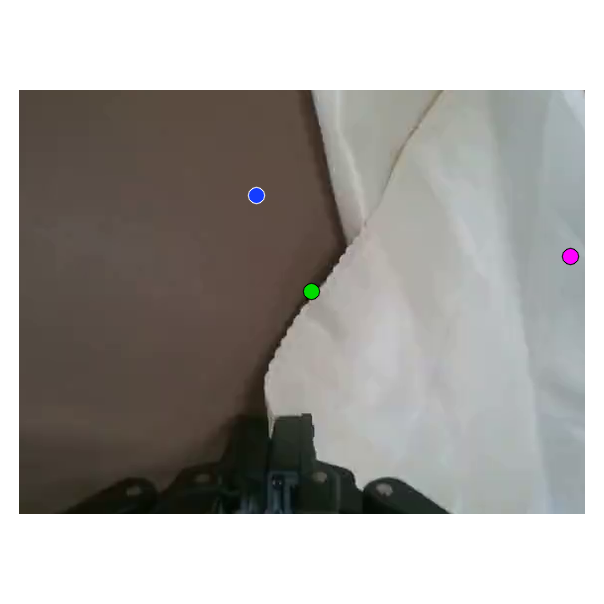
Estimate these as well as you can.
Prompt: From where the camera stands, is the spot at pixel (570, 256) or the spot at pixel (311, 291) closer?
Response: the spot at pixel (311, 291)

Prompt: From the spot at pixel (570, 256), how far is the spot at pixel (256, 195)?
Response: 390 millimeters

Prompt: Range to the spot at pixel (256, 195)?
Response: 182 millimeters

